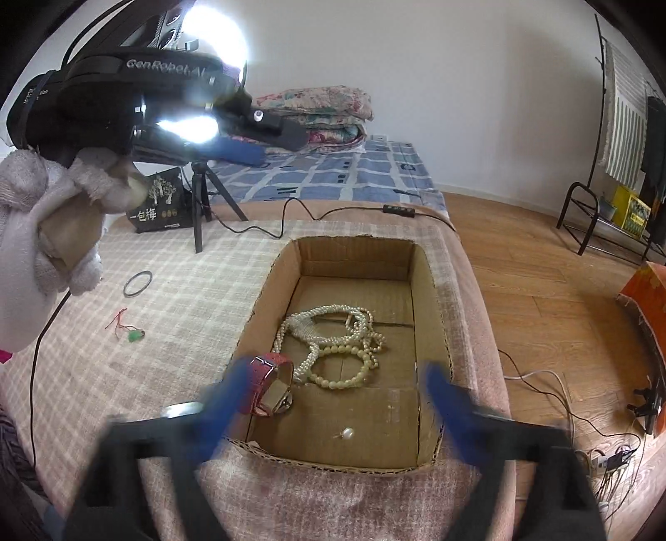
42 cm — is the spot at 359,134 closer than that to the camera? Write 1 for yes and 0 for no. 0
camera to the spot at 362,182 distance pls 71.4 cm
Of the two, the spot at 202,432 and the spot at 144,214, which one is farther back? the spot at 144,214
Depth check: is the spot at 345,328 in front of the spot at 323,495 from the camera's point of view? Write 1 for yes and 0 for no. 0
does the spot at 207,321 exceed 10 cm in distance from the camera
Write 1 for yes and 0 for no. 1
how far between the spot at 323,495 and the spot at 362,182 74.3 cm
